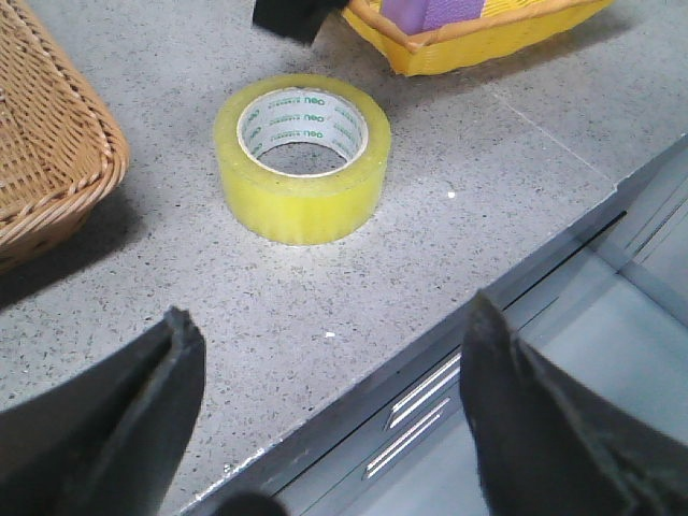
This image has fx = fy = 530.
- farther object (point x=218, y=201 | point x=603, y=486): Point x=218, y=201.
- depth at point x=118, y=280: 0.311 m.
- farther target (point x=342, y=418, point x=561, y=156): Point x=561, y=156.
- distance from camera to point x=384, y=402: 0.372 m.
- point x=669, y=44 camera range: 0.502 m.
- real distance point x=384, y=402 to point x=218, y=201: 0.181 m.
